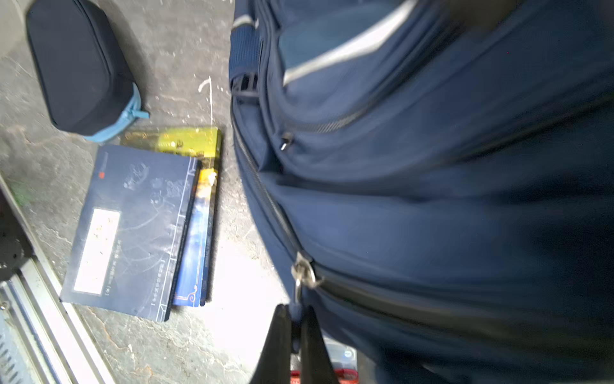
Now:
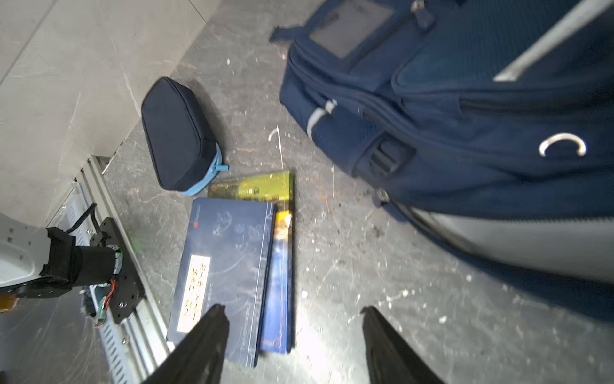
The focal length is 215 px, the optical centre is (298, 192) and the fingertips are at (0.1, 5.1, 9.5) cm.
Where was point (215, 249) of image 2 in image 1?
[126, 204]
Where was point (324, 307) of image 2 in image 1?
[241, 263]
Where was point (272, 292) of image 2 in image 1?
[189, 249]
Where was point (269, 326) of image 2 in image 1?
[184, 282]
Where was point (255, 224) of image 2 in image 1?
[175, 179]
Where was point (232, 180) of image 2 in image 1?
[151, 129]
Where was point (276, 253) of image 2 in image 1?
[197, 211]
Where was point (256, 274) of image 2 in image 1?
[173, 231]
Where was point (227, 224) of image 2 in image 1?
[142, 177]
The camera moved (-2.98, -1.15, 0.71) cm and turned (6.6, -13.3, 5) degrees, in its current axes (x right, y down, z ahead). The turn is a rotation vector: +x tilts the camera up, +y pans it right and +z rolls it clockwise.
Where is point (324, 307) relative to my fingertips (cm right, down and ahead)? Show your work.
In image 1: (241, 263)
Lens distortion: small
Corrected for the turn = (241, 263) rotated by (-6.6, 13.3, -5) degrees = (298, 292)
Shift in x = 298 - 324 = -26 px
Pixels from centre = 298 - 298 = 0 px
Depth = (focal length × move right - pixels from centre × move ahead) / shift = (215 × (-2.98) - 0 × 0.71) / (-26) = (-640.7 - 0) / (-26) = -640.7 / (-26) = 24.6 cm
Right of the camera ≈ 3.0 cm
Down from the camera ≈ 12.3 cm
Offset = (right, down, depth) - fingertips = (3.0, 12.3, 24.6) - (0.1, 5.1, 9.5) = (2.9, 7.2, 15.1) cm
Would closing now pinch that exact spot? no
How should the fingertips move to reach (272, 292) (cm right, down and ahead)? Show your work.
In image 1: (189, 249)
Lens distortion: small
Corrected for the turn = (189, 249) rotated by (-6.6, 13.3, -5) degrees = (249, 277)
Shift in x = 249 - 272 = -23 px
Pixels from centre = 249 - 298 = -49 px
Depth = (focal length × move right - pixels from centre × move ahead) / shift = (215 × (-2.98) - (-49) × 0.71) / (-23) = (-640.7 - (-34.79)) / (-23) = -605.91 / (-23) = 26.3 cm
Right of the camera ≈ -3.2 cm
Down from the camera ≈ 11.4 cm
Offset = (right, down, depth) - fingertips = (-3.2, 11.4, 26.3) - (0.1, 5.1, 9.5) = (-3.3, 6.3, 16.8) cm
Would closing now pinch that exact spot? no
